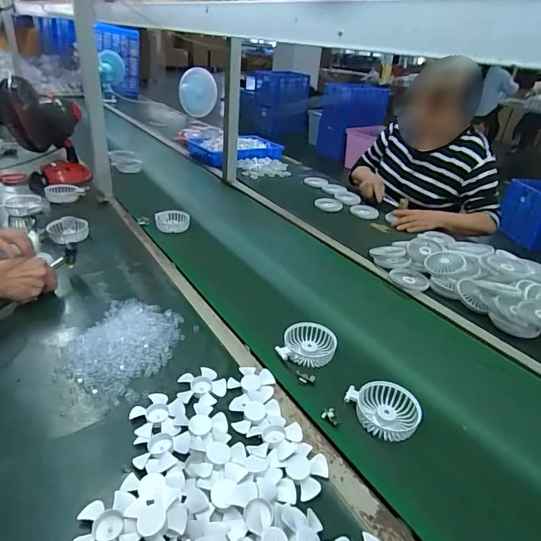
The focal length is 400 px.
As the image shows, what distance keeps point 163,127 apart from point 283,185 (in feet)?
4.309

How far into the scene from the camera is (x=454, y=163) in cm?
139.9

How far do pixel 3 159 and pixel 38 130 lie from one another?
1.412 ft

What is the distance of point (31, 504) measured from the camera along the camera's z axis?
0.455 m

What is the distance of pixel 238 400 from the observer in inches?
23.26

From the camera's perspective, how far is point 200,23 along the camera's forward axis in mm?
589

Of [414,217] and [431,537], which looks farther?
[414,217]

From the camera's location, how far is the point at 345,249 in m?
1.086

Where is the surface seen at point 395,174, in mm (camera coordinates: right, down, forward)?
(481, -368, 1541)

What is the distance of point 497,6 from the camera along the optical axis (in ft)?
0.861

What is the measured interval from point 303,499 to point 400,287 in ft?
1.921

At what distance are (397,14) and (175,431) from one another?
52.2 centimetres

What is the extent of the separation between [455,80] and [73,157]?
1.326 meters

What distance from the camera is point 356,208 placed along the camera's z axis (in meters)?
1.369

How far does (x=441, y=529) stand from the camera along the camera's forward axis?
0.506 meters

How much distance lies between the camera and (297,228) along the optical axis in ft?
4.003

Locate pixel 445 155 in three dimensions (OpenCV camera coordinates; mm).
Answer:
(619, -406, 1423)

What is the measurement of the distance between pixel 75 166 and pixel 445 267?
121.7cm

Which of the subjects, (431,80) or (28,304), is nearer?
(28,304)

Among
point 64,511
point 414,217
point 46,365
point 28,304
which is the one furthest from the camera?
point 414,217

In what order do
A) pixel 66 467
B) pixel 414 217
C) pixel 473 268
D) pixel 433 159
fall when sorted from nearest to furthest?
pixel 66 467 < pixel 473 268 < pixel 414 217 < pixel 433 159

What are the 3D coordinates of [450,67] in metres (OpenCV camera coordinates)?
(0.561, -0.632, 1.250)

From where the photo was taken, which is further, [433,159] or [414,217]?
[433,159]
